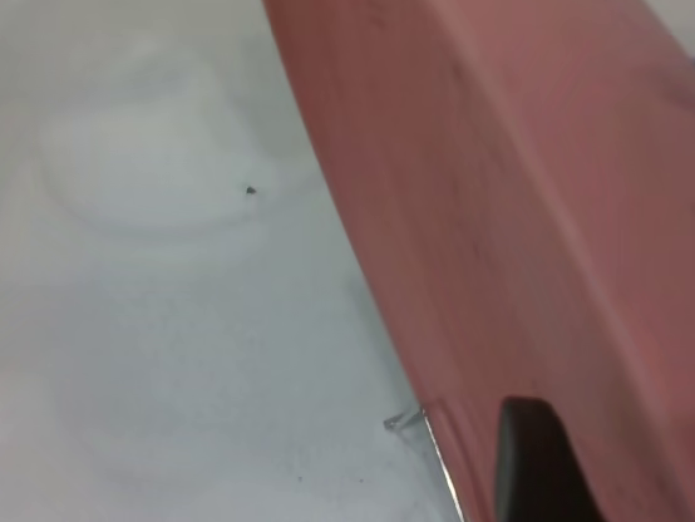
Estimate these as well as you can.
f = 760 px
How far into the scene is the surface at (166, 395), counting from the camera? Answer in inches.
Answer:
13.5 inches
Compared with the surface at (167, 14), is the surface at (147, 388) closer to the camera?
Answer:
Yes
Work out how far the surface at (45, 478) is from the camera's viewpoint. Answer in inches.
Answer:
13.0 inches
